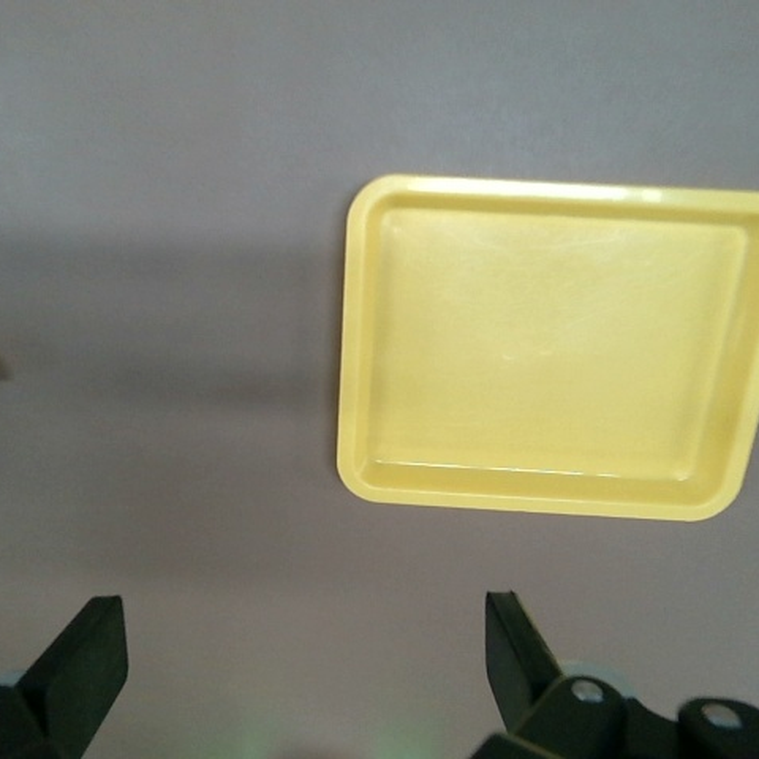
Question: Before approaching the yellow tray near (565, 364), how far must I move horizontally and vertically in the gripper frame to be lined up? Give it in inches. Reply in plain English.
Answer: To line the gripper up with the yellow tray near (565, 364) in its own frame, it should move 7.6 in right and 1.4 in up.

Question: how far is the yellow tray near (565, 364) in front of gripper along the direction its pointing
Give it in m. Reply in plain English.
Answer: The along-axis distance from the fingertips to the yellow tray near (565, 364) works out to 0.343 m.

